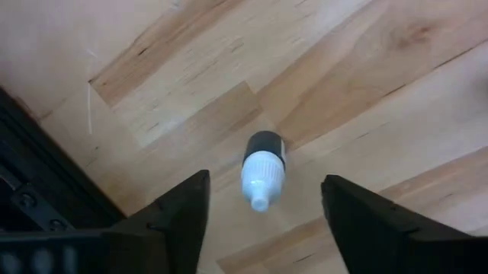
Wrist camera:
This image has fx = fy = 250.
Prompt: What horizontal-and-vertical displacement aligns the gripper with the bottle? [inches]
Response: left: 0.1 in, then up: 0.6 in

